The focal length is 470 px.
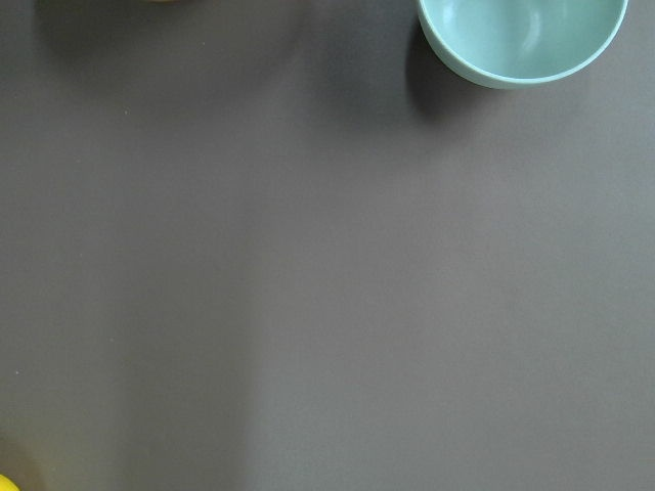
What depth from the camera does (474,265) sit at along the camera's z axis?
34.1cm

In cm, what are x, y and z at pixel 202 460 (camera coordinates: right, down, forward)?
(-8.9, 15.3, 33.4)

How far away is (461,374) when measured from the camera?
33.8 cm

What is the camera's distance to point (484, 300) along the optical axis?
1.115 ft

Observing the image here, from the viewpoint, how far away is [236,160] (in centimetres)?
34.2

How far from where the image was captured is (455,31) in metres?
0.34

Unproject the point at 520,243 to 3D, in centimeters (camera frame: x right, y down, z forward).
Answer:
(13.8, 0.0, 34.2)

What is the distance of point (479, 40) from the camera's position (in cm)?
34.2

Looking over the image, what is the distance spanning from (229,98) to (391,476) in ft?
0.96

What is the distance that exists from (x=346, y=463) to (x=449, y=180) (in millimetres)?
215

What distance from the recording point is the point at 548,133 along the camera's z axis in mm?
345

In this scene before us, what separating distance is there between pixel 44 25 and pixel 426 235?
31.7 cm

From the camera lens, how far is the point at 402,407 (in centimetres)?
33.7

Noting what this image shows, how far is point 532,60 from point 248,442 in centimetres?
33.6

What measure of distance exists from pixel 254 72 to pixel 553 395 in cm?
31.7

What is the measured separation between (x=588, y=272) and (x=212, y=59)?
1.028 ft

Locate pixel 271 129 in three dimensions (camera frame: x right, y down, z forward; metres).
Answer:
(-0.041, -0.083, 0.343)

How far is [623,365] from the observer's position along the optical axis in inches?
13.36
